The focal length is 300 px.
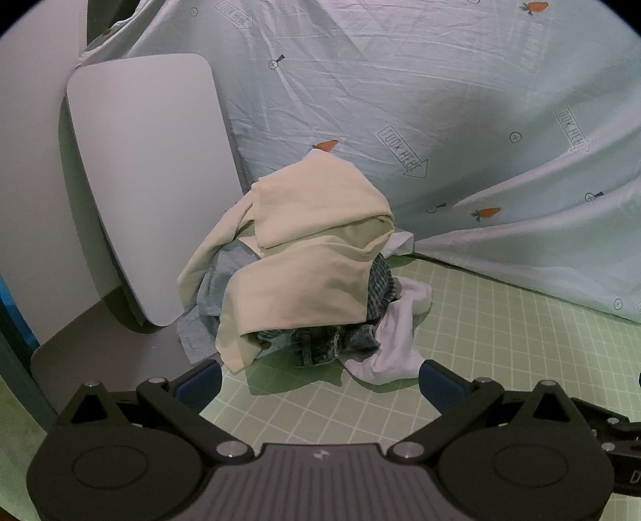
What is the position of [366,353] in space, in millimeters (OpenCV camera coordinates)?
(72, 96, 456)

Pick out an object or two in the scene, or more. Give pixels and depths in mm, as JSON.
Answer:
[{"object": "checked cloth", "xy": [381, 289], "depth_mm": 508}, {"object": "pale printed sheet", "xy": [441, 100], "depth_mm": 475}, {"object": "white garment", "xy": [397, 341], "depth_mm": 435}, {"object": "cream garment", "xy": [313, 249], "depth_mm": 430}, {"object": "white rounded board", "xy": [148, 180], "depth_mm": 490}, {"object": "green grid mat", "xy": [501, 341], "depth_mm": 478}]

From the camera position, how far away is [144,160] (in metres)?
0.47

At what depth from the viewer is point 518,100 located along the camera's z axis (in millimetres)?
403

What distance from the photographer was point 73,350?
1.446ft

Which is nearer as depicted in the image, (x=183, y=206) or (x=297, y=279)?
(x=297, y=279)

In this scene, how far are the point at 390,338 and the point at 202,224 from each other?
0.47 m

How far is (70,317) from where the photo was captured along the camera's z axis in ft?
1.43

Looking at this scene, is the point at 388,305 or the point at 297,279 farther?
the point at 388,305

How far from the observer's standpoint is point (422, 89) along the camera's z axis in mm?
477

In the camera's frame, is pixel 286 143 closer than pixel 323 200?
No

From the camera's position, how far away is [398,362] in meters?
0.41

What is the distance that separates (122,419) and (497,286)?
721 millimetres

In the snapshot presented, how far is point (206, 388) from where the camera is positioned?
4.60 inches

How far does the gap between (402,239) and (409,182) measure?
136 mm

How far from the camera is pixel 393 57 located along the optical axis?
18.15 inches

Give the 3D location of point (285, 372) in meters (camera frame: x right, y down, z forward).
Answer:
(-0.054, 0.127, 0.458)

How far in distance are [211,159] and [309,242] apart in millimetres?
386
